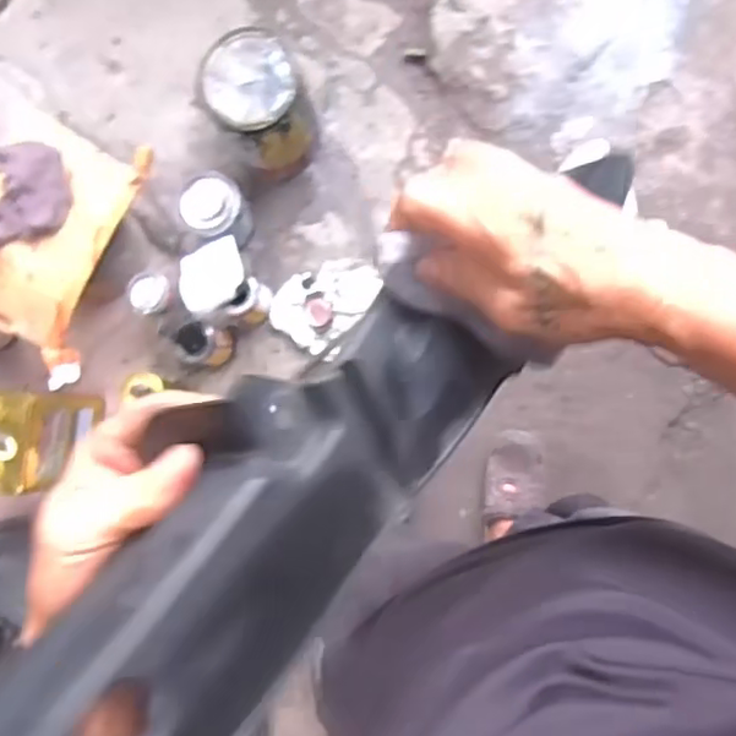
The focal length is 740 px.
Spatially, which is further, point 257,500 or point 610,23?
point 610,23

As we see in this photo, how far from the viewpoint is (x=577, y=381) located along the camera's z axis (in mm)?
1444

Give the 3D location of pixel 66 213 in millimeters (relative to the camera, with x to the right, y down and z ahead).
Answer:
(-475, -235, 1215)

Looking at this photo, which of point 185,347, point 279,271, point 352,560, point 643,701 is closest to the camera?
point 643,701

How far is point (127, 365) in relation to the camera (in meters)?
1.370

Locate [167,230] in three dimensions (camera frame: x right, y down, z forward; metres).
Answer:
(-0.368, -0.243, 1.410)

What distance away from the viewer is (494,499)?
1.292m

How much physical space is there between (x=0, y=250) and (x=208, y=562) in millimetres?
1088

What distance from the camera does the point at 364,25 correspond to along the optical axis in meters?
1.373

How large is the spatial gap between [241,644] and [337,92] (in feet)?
4.069

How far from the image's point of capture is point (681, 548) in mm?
410

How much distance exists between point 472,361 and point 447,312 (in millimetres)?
31

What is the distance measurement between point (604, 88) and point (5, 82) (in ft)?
3.487

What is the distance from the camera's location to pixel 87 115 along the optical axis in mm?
1418

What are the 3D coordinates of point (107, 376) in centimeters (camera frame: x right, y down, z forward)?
(-47.8, 2.5, 137.9)

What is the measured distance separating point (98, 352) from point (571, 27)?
1042 millimetres

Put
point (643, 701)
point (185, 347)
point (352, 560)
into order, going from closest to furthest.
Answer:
point (643, 701), point (352, 560), point (185, 347)

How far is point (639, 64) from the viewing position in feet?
4.353

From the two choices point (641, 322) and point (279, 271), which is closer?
point (641, 322)

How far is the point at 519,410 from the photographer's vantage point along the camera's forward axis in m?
1.424

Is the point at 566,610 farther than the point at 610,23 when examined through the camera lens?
No

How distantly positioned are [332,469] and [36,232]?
1.049m

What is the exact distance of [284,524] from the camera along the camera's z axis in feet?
0.994
